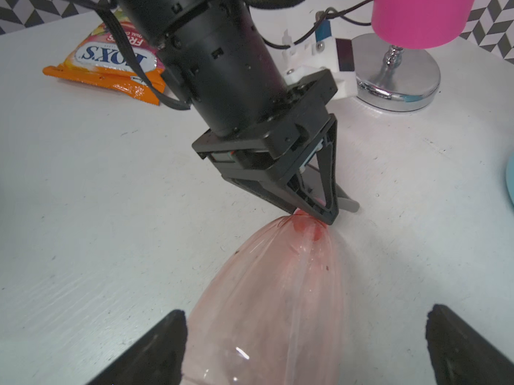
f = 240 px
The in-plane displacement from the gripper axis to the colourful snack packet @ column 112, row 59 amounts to 21.7 centimetres left and 7.2 centimetres up.
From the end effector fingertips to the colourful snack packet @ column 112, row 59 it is 34.0 centimetres.
